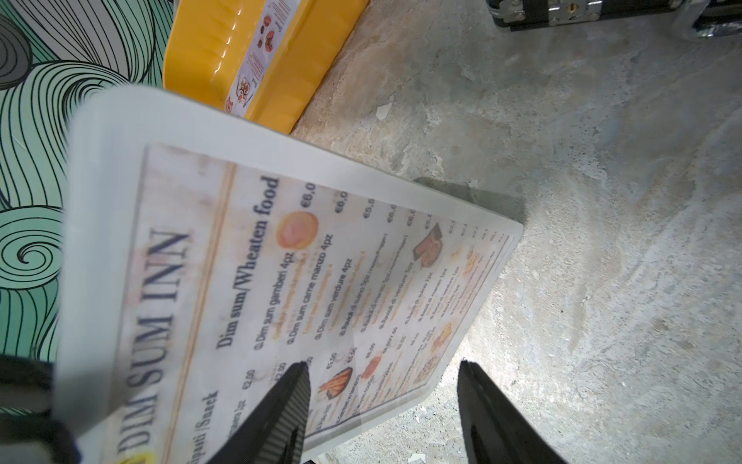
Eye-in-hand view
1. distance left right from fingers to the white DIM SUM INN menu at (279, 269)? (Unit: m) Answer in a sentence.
In the left-right direction, the white DIM SUM INN menu at (279, 269) is displaced from the claw by 0.035 meters left.
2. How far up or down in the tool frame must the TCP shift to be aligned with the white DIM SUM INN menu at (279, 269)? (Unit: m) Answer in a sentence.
The up/down move of the end effector in its own frame that lines it up with the white DIM SUM INN menu at (279, 269) is 0.036 meters up.
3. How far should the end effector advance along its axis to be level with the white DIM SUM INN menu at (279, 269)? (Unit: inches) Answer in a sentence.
In the pointing direction, the distance still to close between the jaws and the white DIM SUM INN menu at (279, 269) is 0.5 inches.
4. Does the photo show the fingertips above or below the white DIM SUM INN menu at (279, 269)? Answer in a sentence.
The fingertips appear below the white DIM SUM INN menu at (279, 269) in the photo.
